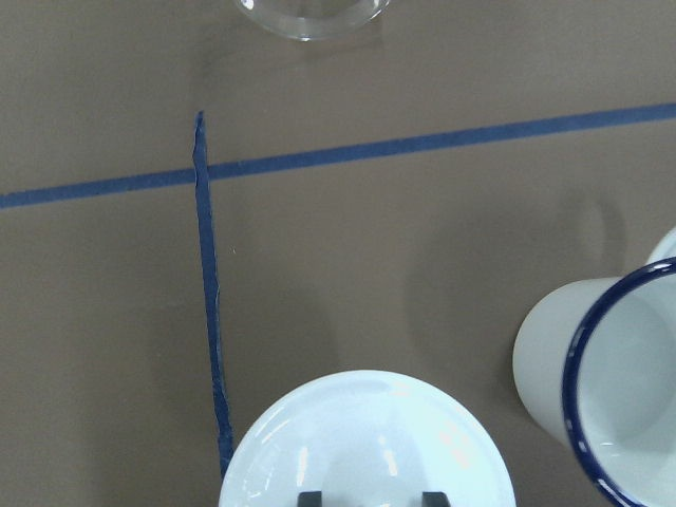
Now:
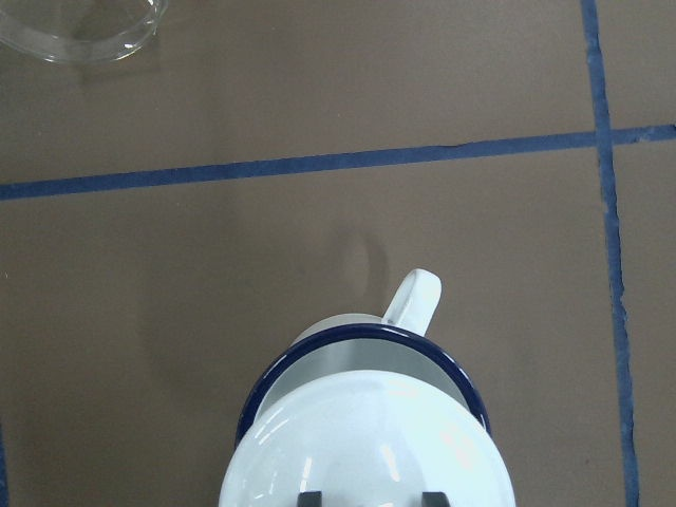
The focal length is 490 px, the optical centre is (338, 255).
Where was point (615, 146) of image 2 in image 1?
out of view
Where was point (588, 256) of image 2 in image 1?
out of view
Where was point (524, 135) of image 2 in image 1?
out of view
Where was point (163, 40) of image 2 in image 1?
[383, 15]
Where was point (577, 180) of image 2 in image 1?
out of view
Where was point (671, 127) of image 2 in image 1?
out of view
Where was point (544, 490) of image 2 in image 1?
out of view
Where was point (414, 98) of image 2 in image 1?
[642, 58]
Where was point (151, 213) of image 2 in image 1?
[376, 184]
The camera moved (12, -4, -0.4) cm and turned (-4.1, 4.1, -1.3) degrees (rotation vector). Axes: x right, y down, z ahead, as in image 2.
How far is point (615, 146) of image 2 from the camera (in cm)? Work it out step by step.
Match in image 1: out of view, so can't triangulate
Depth ≈ 30.6 cm
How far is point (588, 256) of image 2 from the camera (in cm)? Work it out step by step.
Match in image 1: out of view, so can't triangulate
Depth ≈ 30.7 cm
